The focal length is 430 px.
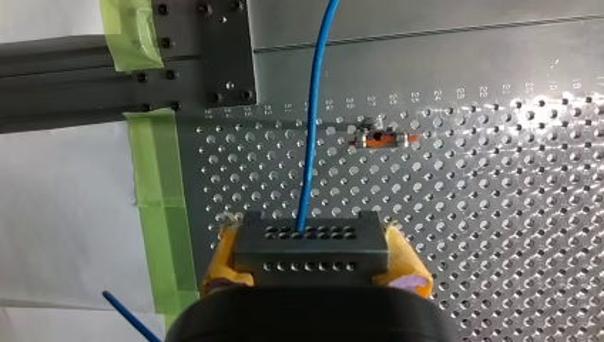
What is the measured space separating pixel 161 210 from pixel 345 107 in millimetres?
216

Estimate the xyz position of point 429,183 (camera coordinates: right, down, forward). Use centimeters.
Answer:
(12.0, 0.0, 41.1)

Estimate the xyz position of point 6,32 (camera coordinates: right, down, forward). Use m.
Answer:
(-0.300, -0.152, 0.432)

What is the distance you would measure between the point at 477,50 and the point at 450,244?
18.2 centimetres

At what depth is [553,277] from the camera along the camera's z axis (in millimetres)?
413

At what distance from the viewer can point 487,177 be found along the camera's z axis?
40.4cm

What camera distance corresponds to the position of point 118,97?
1.430 feet

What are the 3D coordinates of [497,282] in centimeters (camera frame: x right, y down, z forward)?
(18.9, 9.7, 42.0)

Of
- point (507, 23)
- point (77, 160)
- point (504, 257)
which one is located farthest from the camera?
point (77, 160)

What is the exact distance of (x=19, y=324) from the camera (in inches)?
19.49

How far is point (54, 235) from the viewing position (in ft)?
1.53

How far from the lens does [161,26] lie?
1.358 ft

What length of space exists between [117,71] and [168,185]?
12.4 centimetres

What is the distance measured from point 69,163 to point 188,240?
0.15 meters

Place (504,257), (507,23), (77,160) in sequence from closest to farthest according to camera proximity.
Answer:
(507,23) → (504,257) → (77,160)

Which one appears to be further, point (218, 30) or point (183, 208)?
point (183, 208)

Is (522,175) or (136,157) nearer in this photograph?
(522,175)

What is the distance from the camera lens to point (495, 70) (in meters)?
0.39

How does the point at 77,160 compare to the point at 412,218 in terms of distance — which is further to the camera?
the point at 77,160

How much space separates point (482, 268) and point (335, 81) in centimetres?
23.0

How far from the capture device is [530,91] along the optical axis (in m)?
0.39

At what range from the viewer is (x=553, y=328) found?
42.2 cm

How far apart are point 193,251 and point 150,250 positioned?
0.05 meters
